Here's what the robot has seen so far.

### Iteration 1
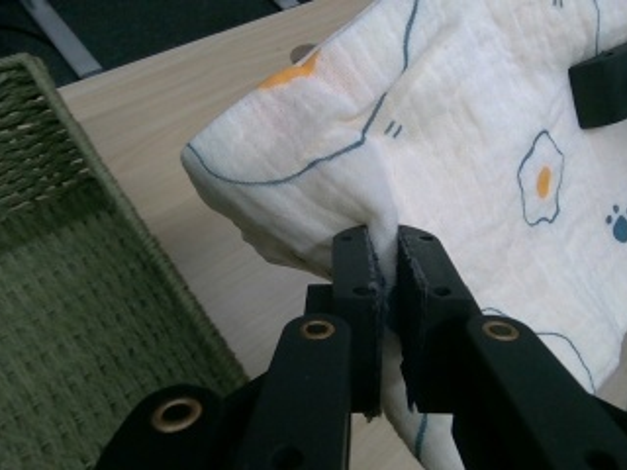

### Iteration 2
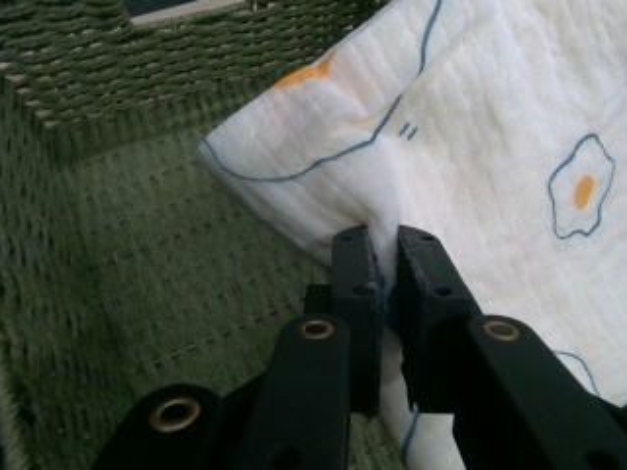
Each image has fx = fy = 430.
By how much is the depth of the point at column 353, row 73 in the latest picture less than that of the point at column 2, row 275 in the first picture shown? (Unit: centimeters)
20.5 centimetres
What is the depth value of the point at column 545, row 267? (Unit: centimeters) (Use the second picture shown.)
Approx. 12.7 centimetres
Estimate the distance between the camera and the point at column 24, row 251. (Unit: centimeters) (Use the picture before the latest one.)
Approx. 31.3 centimetres
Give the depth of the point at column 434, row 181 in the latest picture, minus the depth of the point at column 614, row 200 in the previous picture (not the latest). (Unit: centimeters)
-4.5 centimetres
